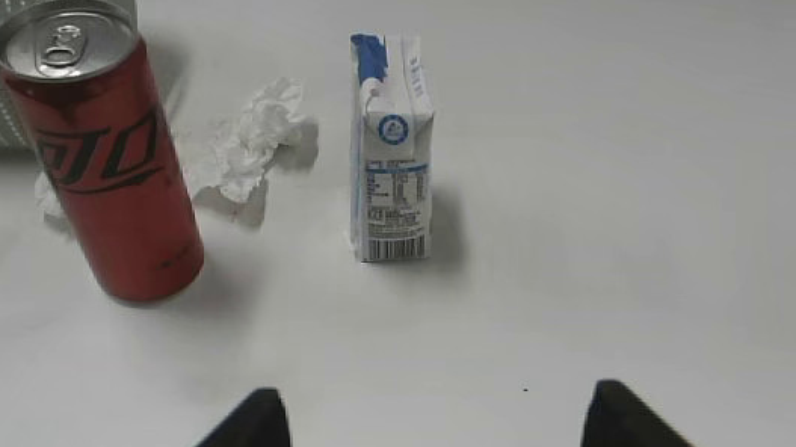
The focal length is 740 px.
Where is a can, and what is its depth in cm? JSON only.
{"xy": [71, 55], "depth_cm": 28.0}
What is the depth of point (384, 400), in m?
0.356
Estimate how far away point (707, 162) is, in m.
0.481
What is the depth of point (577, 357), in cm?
38.0
